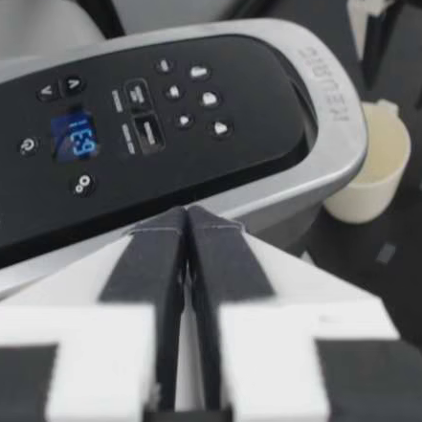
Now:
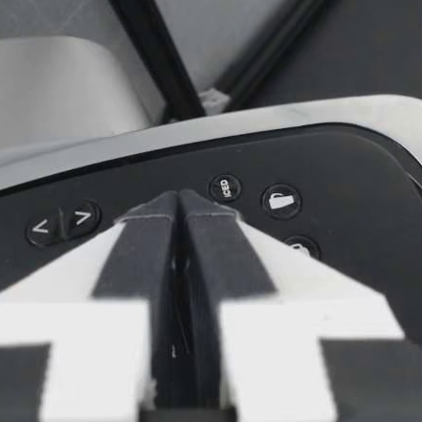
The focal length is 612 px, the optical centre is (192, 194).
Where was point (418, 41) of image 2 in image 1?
hidden
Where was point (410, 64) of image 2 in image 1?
hidden
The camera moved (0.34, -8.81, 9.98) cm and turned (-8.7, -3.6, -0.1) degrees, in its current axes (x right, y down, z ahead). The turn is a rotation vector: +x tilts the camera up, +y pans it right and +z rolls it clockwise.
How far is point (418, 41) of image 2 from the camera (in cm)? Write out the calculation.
In image 1: hidden, so can't triangulate
Depth by eye ~ 48.0 cm
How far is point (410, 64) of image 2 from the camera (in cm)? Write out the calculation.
In image 1: hidden, so can't triangulate
Depth by eye ~ 47.7 cm
